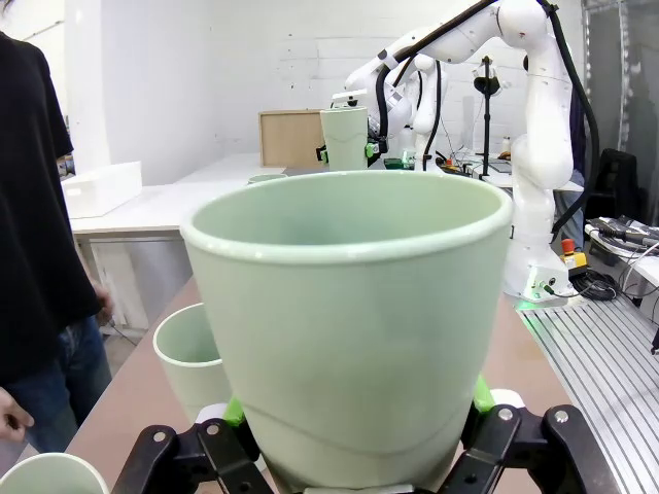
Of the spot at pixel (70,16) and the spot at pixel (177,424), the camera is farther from the spot at pixel (70,16).
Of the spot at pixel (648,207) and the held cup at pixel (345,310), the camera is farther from the spot at pixel (648,207).
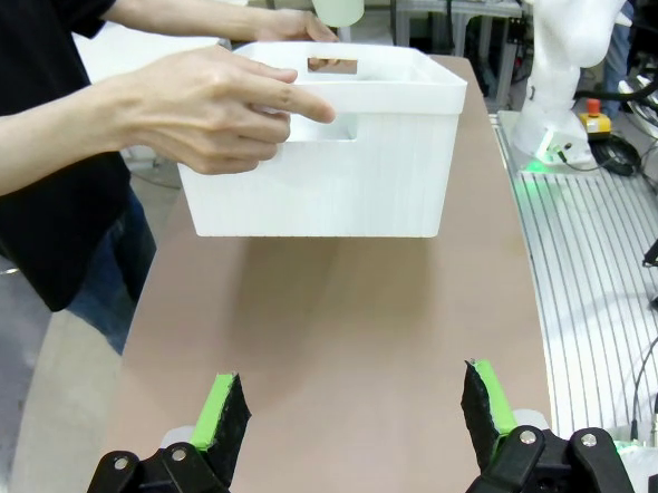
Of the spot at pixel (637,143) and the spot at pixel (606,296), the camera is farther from the spot at pixel (637,143).
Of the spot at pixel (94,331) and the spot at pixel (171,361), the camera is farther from the spot at pixel (94,331).
